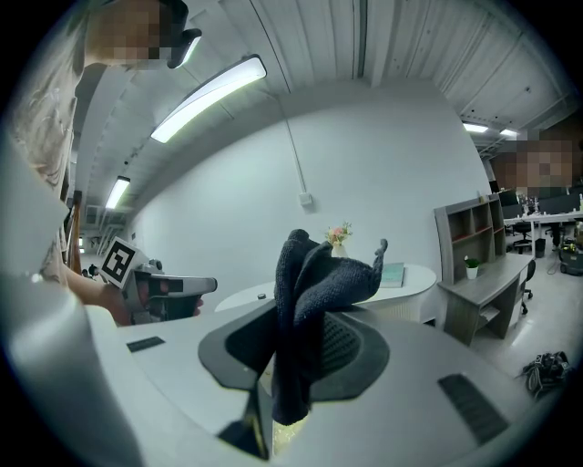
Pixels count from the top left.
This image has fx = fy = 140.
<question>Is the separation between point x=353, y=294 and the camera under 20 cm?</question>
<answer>yes</answer>
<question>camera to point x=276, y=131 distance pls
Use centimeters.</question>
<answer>Somewhere near 109.2 cm.</answer>
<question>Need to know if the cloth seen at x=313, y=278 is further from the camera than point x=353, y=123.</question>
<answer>no</answer>
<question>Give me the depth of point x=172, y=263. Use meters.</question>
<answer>Roughly 1.470 m.</answer>
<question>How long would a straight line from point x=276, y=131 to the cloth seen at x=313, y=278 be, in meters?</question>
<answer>approx 1.389 m</answer>
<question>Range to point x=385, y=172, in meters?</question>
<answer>Maybe 0.873 m.</answer>
